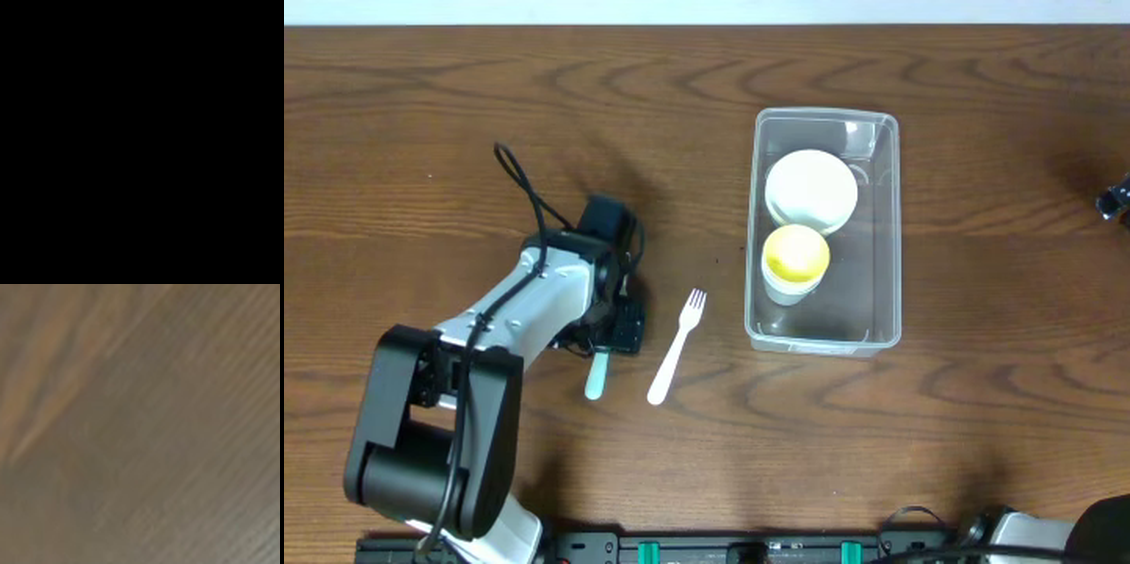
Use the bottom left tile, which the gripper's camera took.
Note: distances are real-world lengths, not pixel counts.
Can you estimate how far the spot at (278, 549) is from the spot at (276, 302)? 111 mm
Along the viewing direction, how far away is the spot at (265, 298)? 291 mm
what is distance between the spot at (205, 434) and the spot at (218, 547) 54 mm
Camera distance of the spot at (276, 302)? 290 mm
In this photo, does the spot at (197, 495) lie less than 200 mm from the point the shot was taken from? Return a boolean. false
Depth estimate for the spot at (278, 549), please. 294 mm
